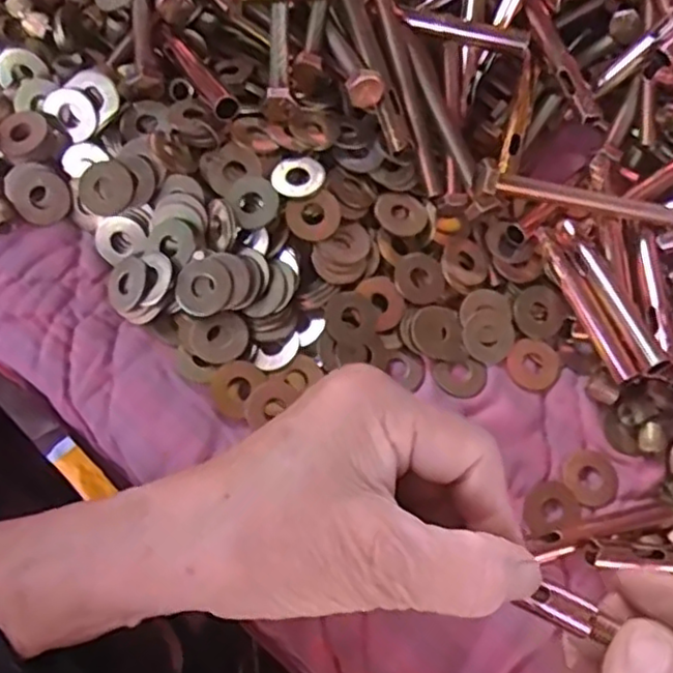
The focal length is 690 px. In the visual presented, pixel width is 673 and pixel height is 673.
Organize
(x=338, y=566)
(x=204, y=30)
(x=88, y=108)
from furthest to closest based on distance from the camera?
(x=204, y=30) → (x=88, y=108) → (x=338, y=566)

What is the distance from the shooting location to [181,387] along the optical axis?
297mm

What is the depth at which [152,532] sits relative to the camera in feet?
0.64

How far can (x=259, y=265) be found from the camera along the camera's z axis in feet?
1.00

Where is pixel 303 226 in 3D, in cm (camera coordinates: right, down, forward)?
(-1.5, -5.0, 31.3)

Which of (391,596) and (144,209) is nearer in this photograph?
(391,596)

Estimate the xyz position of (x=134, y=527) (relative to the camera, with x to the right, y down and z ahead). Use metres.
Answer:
(-0.057, 0.054, 0.197)

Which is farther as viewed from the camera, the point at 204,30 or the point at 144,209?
the point at 204,30

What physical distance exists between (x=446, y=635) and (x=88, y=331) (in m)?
0.20

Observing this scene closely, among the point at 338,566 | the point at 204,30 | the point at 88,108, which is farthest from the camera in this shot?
the point at 204,30

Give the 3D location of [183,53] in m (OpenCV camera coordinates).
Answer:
(-0.075, -0.139, 0.340)

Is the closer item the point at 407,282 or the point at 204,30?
the point at 407,282

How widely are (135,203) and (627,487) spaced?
25.5 centimetres

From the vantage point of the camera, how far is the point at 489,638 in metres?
0.28

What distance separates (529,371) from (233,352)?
13.7 cm

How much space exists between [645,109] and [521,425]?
17.3 cm

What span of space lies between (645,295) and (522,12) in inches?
6.11

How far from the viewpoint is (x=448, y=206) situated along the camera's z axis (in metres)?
0.33

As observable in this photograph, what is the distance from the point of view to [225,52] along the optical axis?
366 mm

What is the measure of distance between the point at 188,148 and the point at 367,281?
10.4cm

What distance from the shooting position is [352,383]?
0.21m

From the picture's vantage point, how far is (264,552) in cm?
18.9

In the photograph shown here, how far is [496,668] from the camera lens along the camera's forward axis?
0.27 m
